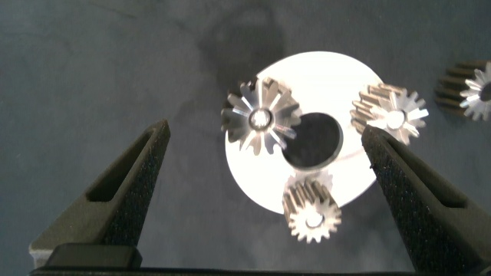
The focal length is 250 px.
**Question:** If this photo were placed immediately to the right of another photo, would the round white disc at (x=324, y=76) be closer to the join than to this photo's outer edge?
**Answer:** no

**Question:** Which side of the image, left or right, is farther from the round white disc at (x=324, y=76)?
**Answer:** left

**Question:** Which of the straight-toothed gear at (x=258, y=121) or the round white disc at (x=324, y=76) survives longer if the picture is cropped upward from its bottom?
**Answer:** the round white disc

